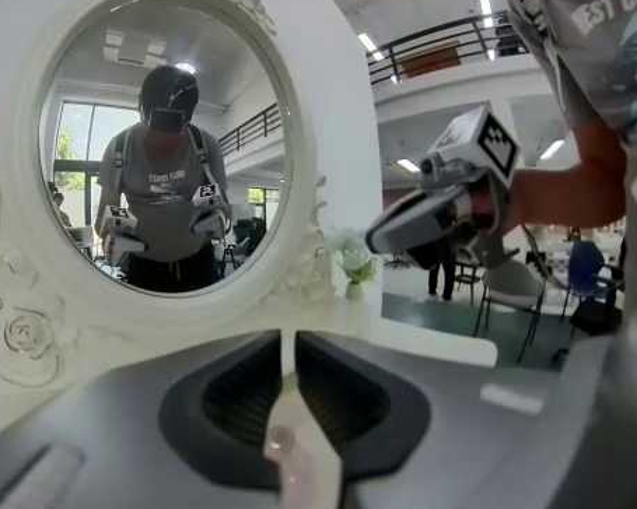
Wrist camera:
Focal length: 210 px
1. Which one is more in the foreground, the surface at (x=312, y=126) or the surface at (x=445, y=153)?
The surface at (x=445, y=153), it seems.
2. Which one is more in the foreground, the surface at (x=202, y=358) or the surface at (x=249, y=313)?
The surface at (x=202, y=358), it seems.
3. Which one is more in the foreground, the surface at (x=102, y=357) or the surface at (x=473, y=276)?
The surface at (x=102, y=357), it seems.
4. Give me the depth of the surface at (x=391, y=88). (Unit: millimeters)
2401 millimeters.
